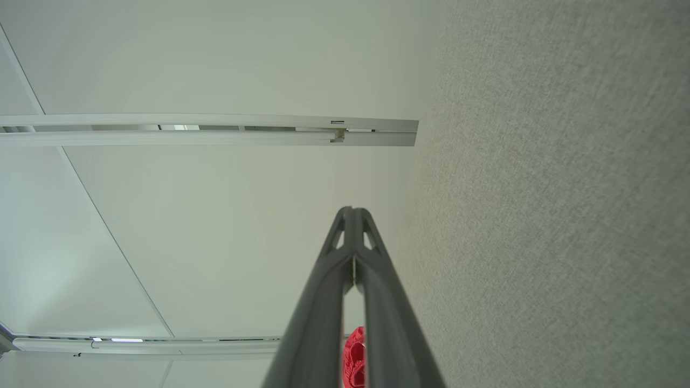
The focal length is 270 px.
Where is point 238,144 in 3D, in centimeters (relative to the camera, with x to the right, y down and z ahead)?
(-26.5, -11.9, 66.0)

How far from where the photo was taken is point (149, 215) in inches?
28.37

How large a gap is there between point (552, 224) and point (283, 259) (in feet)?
2.65

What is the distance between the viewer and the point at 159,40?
54.3cm

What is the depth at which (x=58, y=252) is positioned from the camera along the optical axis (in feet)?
2.57

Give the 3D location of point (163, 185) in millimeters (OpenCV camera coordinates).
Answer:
(-469, -18, 681)

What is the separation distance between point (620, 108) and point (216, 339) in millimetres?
1283

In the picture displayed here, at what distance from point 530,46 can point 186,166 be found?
0.72 metres

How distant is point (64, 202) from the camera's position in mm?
684

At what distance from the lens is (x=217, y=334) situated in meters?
1.02

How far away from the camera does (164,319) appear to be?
0.97 m

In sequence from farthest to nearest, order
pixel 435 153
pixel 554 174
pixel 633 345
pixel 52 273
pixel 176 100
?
pixel 52 273
pixel 176 100
pixel 435 153
pixel 554 174
pixel 633 345

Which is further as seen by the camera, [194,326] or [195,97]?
[194,326]

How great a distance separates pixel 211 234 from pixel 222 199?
0.422 feet

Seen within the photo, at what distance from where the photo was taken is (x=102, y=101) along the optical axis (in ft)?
1.92

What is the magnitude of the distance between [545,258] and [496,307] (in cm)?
6.6

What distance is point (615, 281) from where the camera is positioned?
0.12 m

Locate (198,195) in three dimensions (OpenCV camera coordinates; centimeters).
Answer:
(-39.3, 1.0, 70.9)

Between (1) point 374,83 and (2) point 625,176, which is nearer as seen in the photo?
(2) point 625,176

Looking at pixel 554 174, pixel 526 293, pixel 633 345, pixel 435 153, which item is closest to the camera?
pixel 633 345

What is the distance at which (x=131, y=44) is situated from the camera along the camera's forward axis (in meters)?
0.54

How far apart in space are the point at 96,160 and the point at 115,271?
16.40 inches

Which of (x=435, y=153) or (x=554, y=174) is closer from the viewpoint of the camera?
(x=554, y=174)
